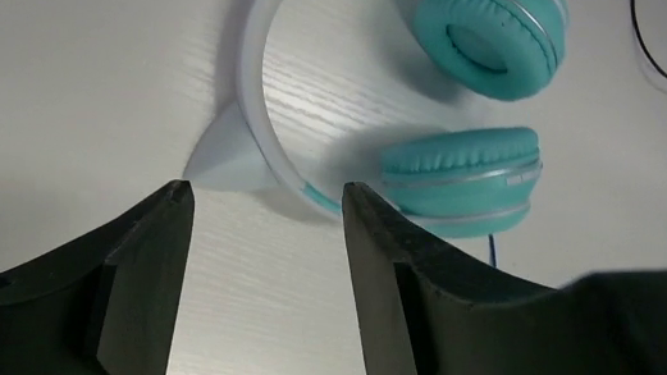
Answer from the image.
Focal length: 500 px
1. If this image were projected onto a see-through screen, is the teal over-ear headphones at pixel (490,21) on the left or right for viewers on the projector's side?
Right.
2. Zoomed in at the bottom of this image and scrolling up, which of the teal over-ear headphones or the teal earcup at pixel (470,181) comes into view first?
The teal earcup.
